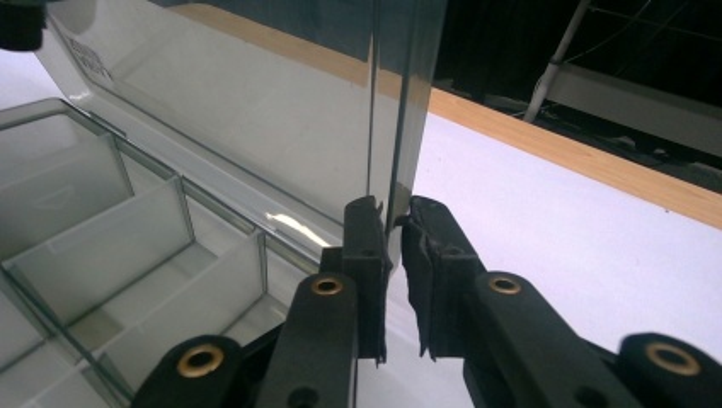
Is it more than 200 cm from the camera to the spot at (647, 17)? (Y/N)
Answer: N.
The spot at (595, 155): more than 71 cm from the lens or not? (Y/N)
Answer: N.
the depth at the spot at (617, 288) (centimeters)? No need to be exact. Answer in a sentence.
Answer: I'd estimate 20 cm.
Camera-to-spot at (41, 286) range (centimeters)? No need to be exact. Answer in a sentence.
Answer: I'd say 13 cm.
